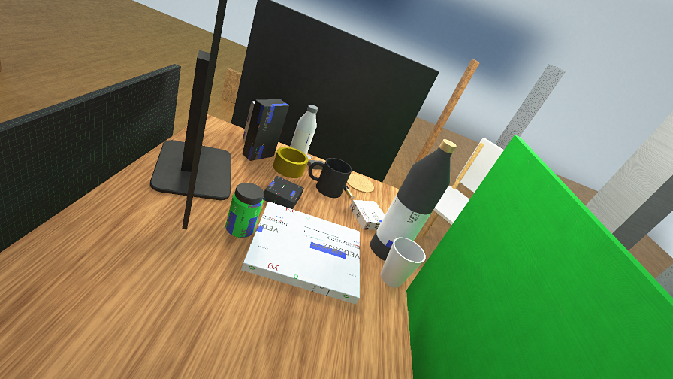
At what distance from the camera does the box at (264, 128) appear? 93 centimetres
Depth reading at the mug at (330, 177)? 93 centimetres
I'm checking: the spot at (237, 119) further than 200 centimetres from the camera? no
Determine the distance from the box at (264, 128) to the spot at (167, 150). 25 centimetres
